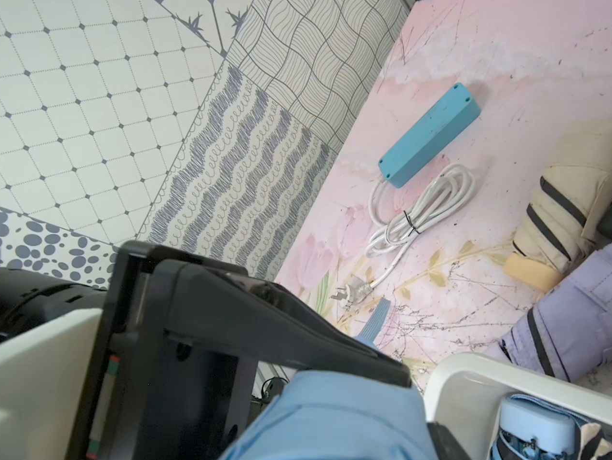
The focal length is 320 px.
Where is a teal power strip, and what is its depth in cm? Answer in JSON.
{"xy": [452, 114], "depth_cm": 45.7}
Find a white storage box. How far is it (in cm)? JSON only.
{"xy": [465, 411], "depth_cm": 25.8}
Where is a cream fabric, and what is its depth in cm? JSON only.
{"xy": [593, 146], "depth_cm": 30.2}
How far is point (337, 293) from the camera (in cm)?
50.2
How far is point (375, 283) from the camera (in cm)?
49.4
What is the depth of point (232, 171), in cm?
62.3
